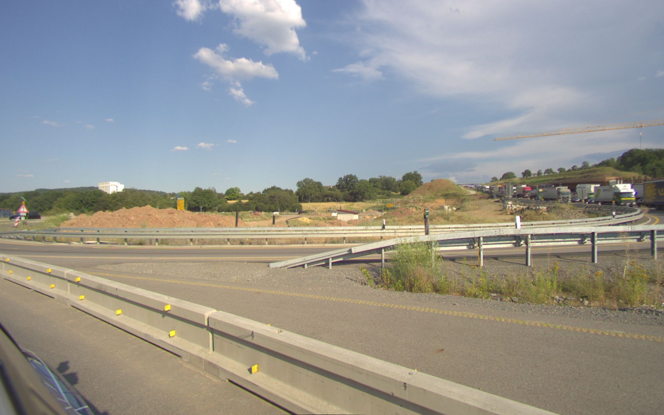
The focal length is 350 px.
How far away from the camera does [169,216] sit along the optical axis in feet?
174

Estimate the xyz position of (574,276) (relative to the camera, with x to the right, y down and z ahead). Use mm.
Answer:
(5912, 1630, 8241)

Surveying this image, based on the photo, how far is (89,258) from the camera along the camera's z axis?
39.5ft

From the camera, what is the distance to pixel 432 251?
7798mm

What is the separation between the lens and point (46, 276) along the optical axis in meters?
6.11

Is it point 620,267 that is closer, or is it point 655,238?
point 620,267

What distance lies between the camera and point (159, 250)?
52.0 feet

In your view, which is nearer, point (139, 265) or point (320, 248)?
point (139, 265)

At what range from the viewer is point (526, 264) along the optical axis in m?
9.47

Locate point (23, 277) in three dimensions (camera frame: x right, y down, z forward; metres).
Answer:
(-6.03, 1.39, 6.87)

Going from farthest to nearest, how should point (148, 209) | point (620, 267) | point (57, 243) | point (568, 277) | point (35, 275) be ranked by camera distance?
point (148, 209) → point (57, 243) → point (620, 267) → point (568, 277) → point (35, 275)

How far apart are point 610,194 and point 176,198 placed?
85918 millimetres

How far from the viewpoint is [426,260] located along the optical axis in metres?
8.02

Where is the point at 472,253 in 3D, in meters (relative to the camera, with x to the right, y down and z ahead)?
(4.99, 1.57, 11.80)

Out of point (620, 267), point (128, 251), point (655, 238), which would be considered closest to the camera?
point (620, 267)

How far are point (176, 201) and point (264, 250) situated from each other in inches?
2774

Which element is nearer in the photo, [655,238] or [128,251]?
[655,238]

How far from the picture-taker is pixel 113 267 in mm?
9513

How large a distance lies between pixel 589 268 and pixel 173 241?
1963cm

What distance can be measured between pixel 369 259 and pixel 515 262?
4.16 metres

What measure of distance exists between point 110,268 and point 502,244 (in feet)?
35.3

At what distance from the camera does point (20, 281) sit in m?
6.80

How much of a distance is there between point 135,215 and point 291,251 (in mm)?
45439
